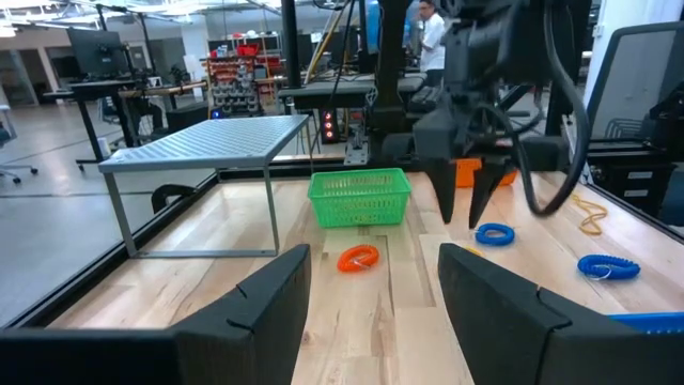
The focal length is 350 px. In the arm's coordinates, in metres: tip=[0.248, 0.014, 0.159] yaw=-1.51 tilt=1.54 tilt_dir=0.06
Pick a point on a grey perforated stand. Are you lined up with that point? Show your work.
Grey perforated stand: pixel (224, 143)
Spot straight below the gripper: below the image
Offset right in the image ~ -0.182 m
Offset up in the image ~ 0.376 m
Image right, in the arm's axes = (cos(yaw), sin(yaw)) = (cos(-1.51), sin(-1.51)) = (0.061, -0.998)
Image up, in the arm's axes = (-sin(yaw), cos(yaw)) = (0.998, 0.061)
Move = offset right * image right + offset up * image up = -0.182 * (0.061, -0.998) + 0.376 * (0.998, 0.061) = (0.364, 0.205) m
Target = tip + move = (0.248, 0.014) + (0.364, 0.205) = (0.612, 0.219) m
Length of the move = sqrt(0.364**2 + 0.205**2) = 0.418 m
Lined up (within 0.02 m)? 0.418 >= 0.02, so no
